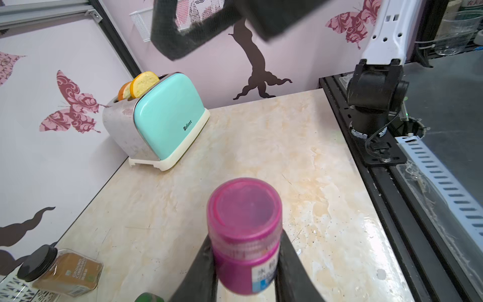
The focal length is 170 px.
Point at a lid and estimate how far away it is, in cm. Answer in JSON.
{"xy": [42, 259], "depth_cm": 26.2}
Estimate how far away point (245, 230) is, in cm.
6.2
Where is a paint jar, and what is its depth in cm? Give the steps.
Location: (244, 211)
Edge pixels: (209, 236), (280, 236)
Apparent size = 280 - 209 = 71 px
Physical size: about 2.9 cm
Distance = focal length * physical size / apparent size = 170 * 2.9 / 71 = 6.9 cm
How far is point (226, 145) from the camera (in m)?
0.517
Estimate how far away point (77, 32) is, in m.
0.545
